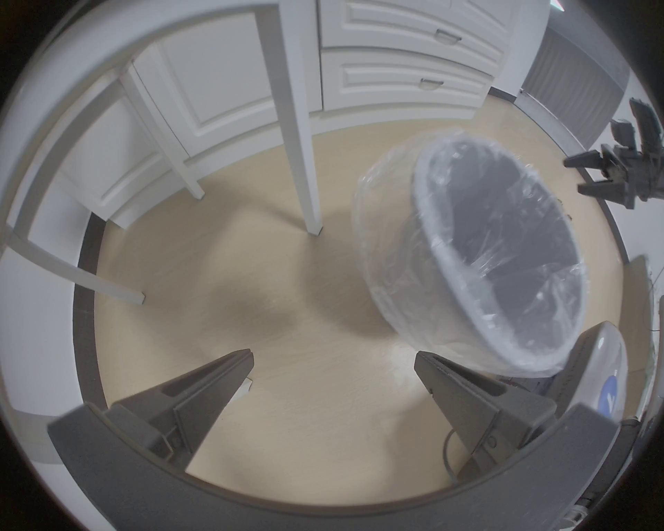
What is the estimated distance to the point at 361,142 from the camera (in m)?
0.483

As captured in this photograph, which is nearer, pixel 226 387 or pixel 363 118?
pixel 226 387

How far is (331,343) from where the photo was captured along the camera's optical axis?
300 mm

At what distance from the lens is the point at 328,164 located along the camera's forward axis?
450 millimetres

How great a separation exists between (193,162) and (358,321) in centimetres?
61.0

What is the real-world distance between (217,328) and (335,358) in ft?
0.778

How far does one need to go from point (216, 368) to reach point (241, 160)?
23.57 inches

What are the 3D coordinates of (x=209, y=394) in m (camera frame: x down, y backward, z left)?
(0.052, -0.054, 0.050)

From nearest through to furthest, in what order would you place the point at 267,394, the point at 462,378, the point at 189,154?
1. the point at 462,378
2. the point at 267,394
3. the point at 189,154

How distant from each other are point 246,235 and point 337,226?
0.672ft

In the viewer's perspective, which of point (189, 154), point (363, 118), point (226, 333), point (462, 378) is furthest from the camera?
point (363, 118)

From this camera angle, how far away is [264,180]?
43.6 centimetres

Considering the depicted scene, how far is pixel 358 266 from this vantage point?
13.73 inches

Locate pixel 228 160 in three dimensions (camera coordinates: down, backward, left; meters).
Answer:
(-0.322, -0.455, 0.315)

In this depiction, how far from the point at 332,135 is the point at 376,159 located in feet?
0.578

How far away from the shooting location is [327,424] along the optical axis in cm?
24.9

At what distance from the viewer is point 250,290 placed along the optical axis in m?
0.335

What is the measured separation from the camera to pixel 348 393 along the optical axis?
0.882 ft

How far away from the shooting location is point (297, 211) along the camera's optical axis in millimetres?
397

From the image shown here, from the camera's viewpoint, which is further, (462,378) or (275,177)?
(275,177)

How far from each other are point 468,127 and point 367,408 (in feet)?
3.580

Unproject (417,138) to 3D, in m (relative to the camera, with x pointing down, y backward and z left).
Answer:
(-0.439, -0.498, -0.294)

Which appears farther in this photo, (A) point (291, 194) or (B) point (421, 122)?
(B) point (421, 122)
